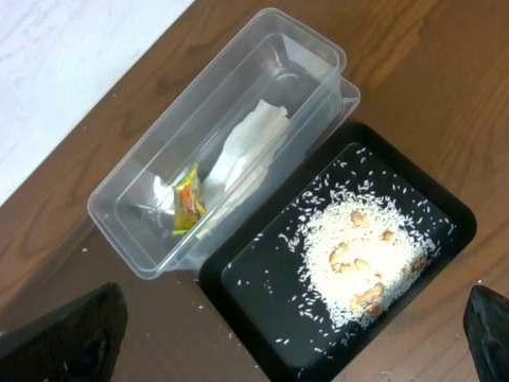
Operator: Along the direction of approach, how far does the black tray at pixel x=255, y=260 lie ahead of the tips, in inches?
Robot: 11.0 in
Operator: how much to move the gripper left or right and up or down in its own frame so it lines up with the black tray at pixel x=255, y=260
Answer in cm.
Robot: left 4.6 cm / down 18.7 cm
